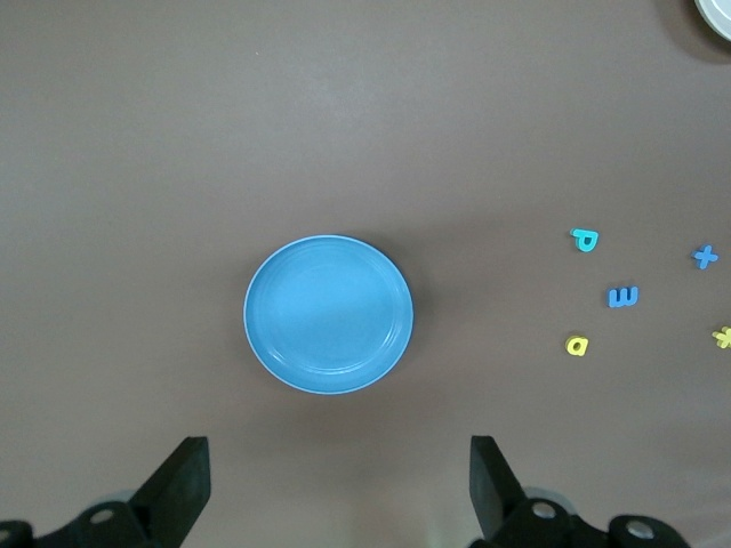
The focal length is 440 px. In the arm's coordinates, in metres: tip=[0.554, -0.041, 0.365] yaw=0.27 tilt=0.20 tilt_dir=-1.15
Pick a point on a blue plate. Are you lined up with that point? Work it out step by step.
Blue plate: pixel (330, 314)
Where the gripper would land: (349, 244)
Error right in the image ≈ -0.026 m
Error up in the image ≈ -0.087 m
Image right, in the arm's axes = (cos(yaw), sin(yaw)) = (cos(0.27), sin(0.27)) = (0.964, 0.267)
Image up, in the arm's axes = (-sin(yaw), cos(yaw)) = (-0.267, 0.964)
Move = error right · image right + error up · image up = -0.026 · (0.964, 0.267) + (-0.087) · (-0.267, 0.964) = (-0.002, -0.091) m
New position = tip + move = (0.554, -0.041) + (-0.002, -0.091) = (0.552, -0.132) m
Distance to move = √((-0.002)² + (-0.091)²) = 0.091 m
Lined up (within 0.02 m)? 0.091 ≥ 0.02, so no
